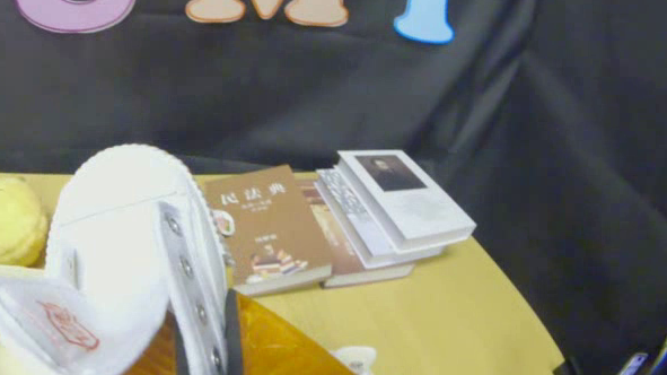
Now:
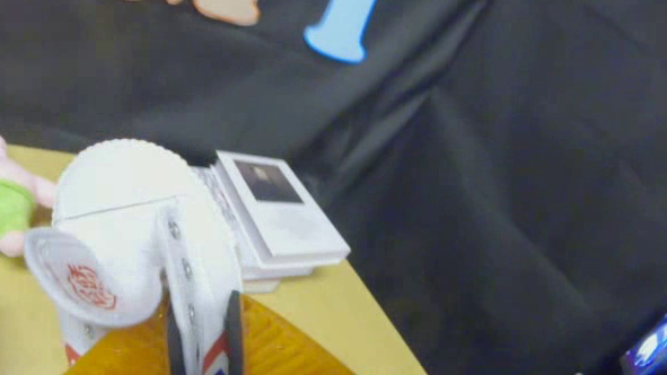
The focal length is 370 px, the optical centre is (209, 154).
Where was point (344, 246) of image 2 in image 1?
[470, 222]
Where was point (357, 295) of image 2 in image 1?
[485, 269]
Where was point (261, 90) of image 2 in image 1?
[367, 85]
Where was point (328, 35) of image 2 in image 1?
[416, 21]
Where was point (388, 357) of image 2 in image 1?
[515, 326]
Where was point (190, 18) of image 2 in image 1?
[285, 29]
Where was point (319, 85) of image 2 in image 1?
[419, 70]
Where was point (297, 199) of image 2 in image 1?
[419, 183]
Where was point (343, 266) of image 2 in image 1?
[470, 241]
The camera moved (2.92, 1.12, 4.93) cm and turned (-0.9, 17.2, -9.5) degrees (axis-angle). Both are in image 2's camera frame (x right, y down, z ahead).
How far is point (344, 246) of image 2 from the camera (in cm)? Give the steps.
Same point in image 1: (470, 222)
Lens distortion: too large to triangulate
Depth: about 53.1 cm
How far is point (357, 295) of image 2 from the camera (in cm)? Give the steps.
Same point in image 1: (485, 269)
Lens distortion: too large to triangulate
Depth: about 58.9 cm
